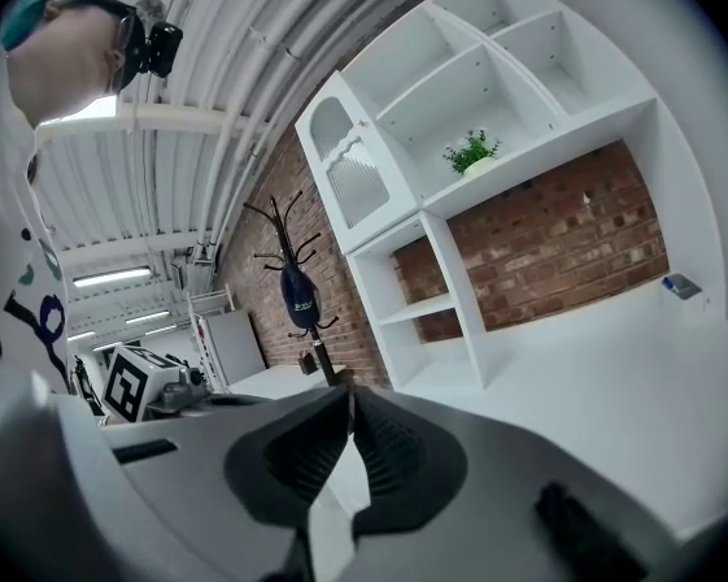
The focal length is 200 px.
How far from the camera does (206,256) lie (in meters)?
2.577

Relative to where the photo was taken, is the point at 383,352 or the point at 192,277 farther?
the point at 192,277

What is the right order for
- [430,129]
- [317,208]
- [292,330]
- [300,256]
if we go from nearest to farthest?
[430,129] → [317,208] → [300,256] → [292,330]

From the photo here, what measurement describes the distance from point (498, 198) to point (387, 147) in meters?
0.428

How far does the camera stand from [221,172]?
5.069 ft

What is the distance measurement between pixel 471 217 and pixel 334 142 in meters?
0.565

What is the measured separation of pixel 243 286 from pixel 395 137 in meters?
2.545

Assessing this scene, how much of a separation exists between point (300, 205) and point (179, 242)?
256.2 cm

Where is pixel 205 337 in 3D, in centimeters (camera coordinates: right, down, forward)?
(-187.3, 55.8, 188.5)

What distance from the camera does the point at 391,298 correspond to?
73.5cm

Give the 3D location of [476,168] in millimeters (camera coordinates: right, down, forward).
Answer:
(335, -355, 478)

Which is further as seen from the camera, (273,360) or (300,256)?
(273,360)

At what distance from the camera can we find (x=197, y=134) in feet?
3.679

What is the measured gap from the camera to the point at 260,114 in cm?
97.6

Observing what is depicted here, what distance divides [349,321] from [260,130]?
5.514ft

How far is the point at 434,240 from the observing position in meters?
0.468

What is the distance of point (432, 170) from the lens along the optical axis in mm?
634

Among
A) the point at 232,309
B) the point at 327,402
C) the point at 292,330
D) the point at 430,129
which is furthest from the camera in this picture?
the point at 232,309

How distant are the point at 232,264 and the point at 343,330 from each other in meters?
2.330

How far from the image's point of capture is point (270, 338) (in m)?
2.057

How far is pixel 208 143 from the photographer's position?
127.4 centimetres

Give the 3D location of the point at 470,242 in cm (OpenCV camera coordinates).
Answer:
(39.8, -18.0, 67.6)

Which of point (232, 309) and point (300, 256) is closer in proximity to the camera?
point (300, 256)
